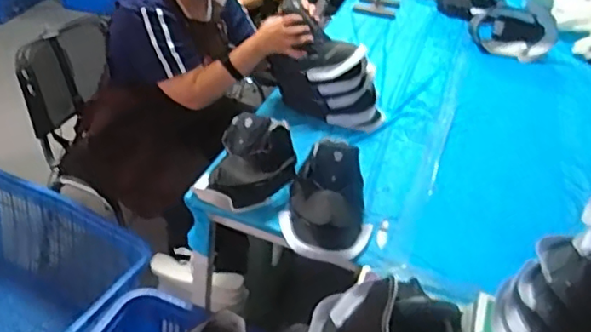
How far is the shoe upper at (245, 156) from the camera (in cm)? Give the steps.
Opposite edges: (245, 112), (245, 210)
Real span ≈ 21.4 cm
Span in the image = 210 − 112 = 98 px
Focal length ≈ 590 px
Distance = focal length × real span ÷ span in the image = 590 × 21.4 ÷ 98 = 128.8 cm
